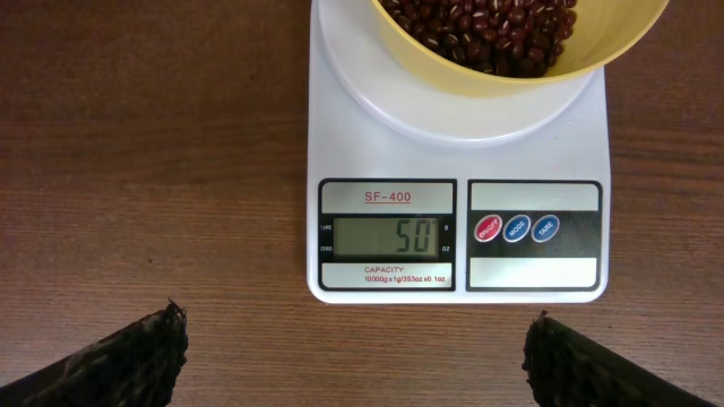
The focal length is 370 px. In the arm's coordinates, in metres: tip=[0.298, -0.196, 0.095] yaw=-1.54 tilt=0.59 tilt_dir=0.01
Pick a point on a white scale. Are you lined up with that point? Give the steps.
White scale: pixel (458, 182)
Where the gripper would land: (357, 296)
Offset right in the picture ≈ 0.050 m
Offset up in the picture ≈ 0.056 m
Picture right, in the arm's axes = (cos(yaw), sin(yaw)) = (cos(-1.54), sin(-1.54)) = (0.031, -1.000)
Picture up, in the arm's axes = (-sin(yaw), cos(yaw)) = (1.000, 0.031)
Move = offset right × picture right + offset up × picture up = 0.050 × (0.031, -1.000) + 0.056 × (1.000, 0.031) = (0.058, -0.048) m
Goal = tip + move = (0.298, -0.196) + (0.058, -0.048) = (0.356, -0.244) m
Length of the move = √(0.058² + (-0.048)²) = 0.075 m
Lined up (within 0.02 m)? 0.075 ≥ 0.02, so no
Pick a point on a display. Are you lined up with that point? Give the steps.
Display: pixel (368, 236)
Where the gripper would land: (357, 296)
Offset right in the picture ≈ 0.005 m
Offset up in the picture ≈ 0.030 m
Picture right, in the arm's axes = (cos(yaw), sin(yaw)) = (cos(-1.54), sin(-1.54)) = (0.031, -1.000)
Picture up, in the arm's axes = (-sin(yaw), cos(yaw)) = (1.000, 0.031)
Move = offset right × picture right + offset up × picture up = 0.005 × (0.031, -1.000) + 0.030 × (1.000, 0.031) = (0.030, -0.004) m
Goal = tip + move = (0.298, -0.196) + (0.030, -0.004) = (0.328, -0.200) m
Length of the move = √(0.030² + (-0.004)²) = 0.030 m
Lined up (within 0.02 m)? 0.030 ≥ 0.02, so no
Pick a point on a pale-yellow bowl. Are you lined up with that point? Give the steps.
Pale-yellow bowl: pixel (614, 22)
Where the gripper would land: (357, 296)
Offset right in the picture ≈ 0.098 m
Offset up in the picture ≈ 0.112 m
Picture right, in the arm's axes = (cos(yaw), sin(yaw)) = (cos(-1.54), sin(-1.54)) = (0.031, -1.000)
Picture up, in the arm's axes = (-sin(yaw), cos(yaw)) = (1.000, 0.031)
Move = offset right × picture right + offset up × picture up = 0.098 × (0.031, -1.000) + 0.112 × (1.000, 0.031) = (0.115, -0.095) m
Goal = tip + move = (0.298, -0.196) + (0.115, -0.095) = (0.413, -0.291) m
Length of the move = √(0.115² + (-0.095)²) = 0.149 m
Lined up (within 0.02 m)? 0.149 ≥ 0.02, so no
